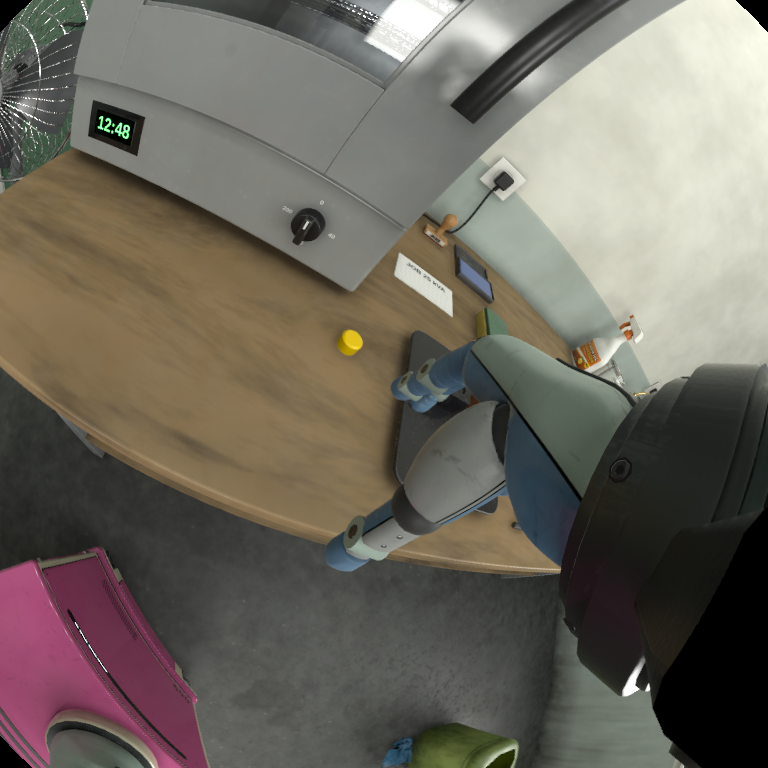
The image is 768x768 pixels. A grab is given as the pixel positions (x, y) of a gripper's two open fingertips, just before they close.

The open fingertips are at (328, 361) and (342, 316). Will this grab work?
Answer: No

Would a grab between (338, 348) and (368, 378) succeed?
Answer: No

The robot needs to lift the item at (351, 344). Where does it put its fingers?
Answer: [[332, 330], [362, 359]]

